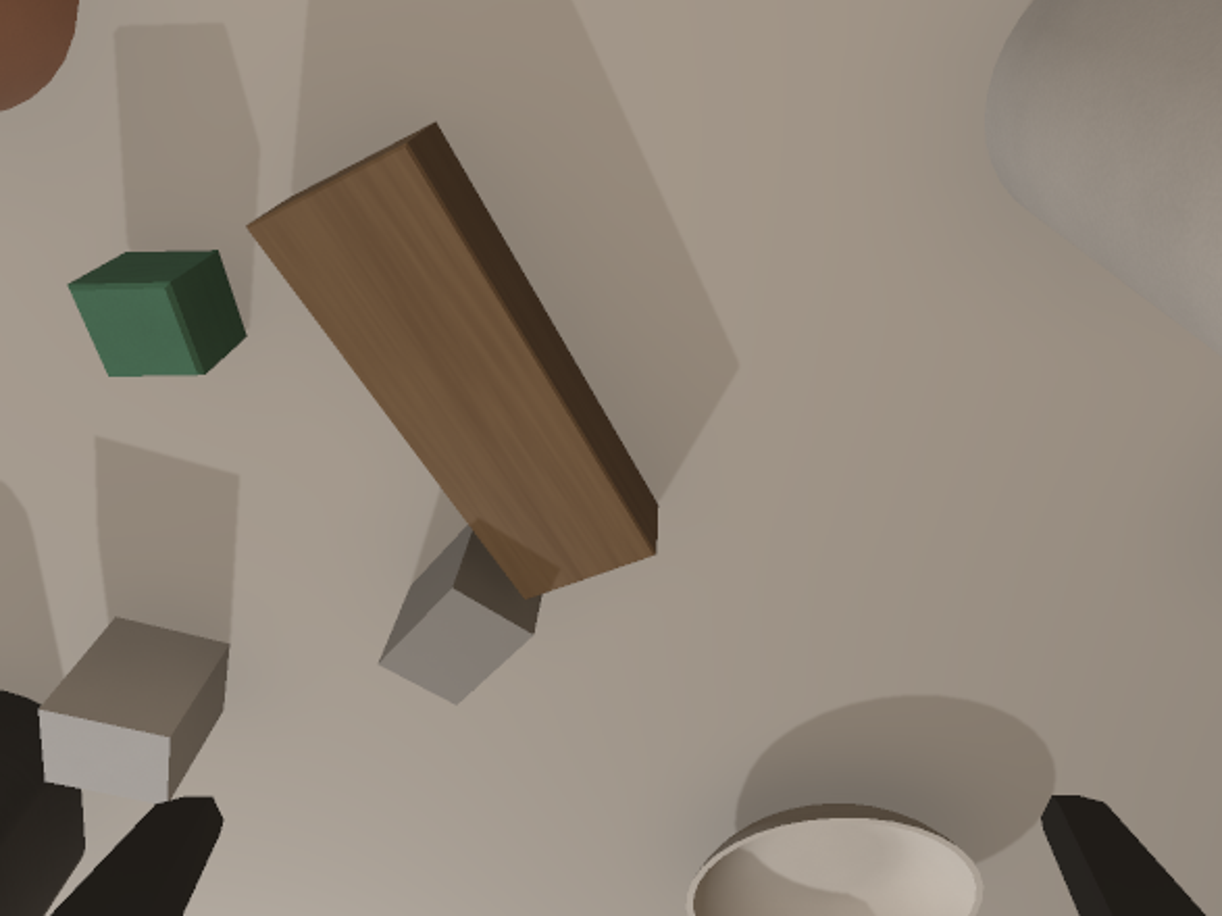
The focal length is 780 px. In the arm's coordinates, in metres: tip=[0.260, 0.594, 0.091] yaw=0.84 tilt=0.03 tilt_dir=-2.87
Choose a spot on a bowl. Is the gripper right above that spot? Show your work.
Bowl: at (837, 867)
Where the gripper would land: (659, 324)
Gap right in the picture ≈ 0.085 m
Gap up in the picture ≈ -0.265 m
Picture right, in the arm's axes = (cos(yaw), sin(yaw)) = (cos(0.84), sin(0.84)) = (0.667, 0.745)
Picture up, in the arm's axes = (-sin(yaw), cos(yaw)) = (-0.745, 0.667)
Move = gap right × picture right + gap up × picture up = 0.085 × (0.667, 0.745) + (-0.265) × (-0.745, 0.667) = (0.254, -0.113) m
Target = tip + move = (0.260, 0.594) + (0.254, -0.113) = (0.514, 0.481) m
Distance to move = √(0.254² + (-0.113)²) = 0.278 m
Lined up (within 0.02 m)? 0.278 ≥ 0.02, so no
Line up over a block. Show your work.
Block: at (465, 361)
Where the gripper would land: (659, 324)
Gap right in the picture ≈ -0.049 m
Gap up in the picture ≈ -0.001 m
Picture right, in the arm's axes = (cos(yaw), sin(yaw)) = (cos(0.84), sin(0.84)) = (0.667, 0.745)
Picture up, in the arm's axes = (-sin(yaw), cos(yaw)) = (-0.745, 0.667)
Move = gap right × picture right + gap up × picture up = -0.049 × (0.667, 0.745) + (-0.001) × (-0.745, 0.667) = (-0.032, -0.037) m
Target = tip + move = (0.260, 0.594) + (-0.032, -0.037) = (0.228, 0.557) m
Distance to move = √((-0.032)² + (-0.037)²) = 0.049 m
Lined up before the move (within 0.02 m)? 0.049 ≥ 0.02, so no
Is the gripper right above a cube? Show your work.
Cube: at (159, 313)
Where the gripper would land: (659, 324)
Gap right in the picture ≈ -0.123 m
Gap up in the picture ≈ 0.011 m
Picture right, in the arm's axes = (cos(yaw), sin(yaw)) = (cos(0.84), sin(0.84)) = (0.667, 0.745)
Picture up, in the arm's axes = (-sin(yaw), cos(yaw)) = (-0.745, 0.667)
Move = gap right × picture right + gap up × picture up = -0.123 × (0.667, 0.745) + 0.011 × (-0.745, 0.667) = (-0.090, -0.084) m
Target = tip + move = (0.260, 0.594) + (-0.090, -0.084) = (0.170, 0.510) m
Distance to move = √((-0.090)² + (-0.084)²) = 0.123 m
Lined up (within 0.02 m)? 0.123 ≥ 0.02, so no
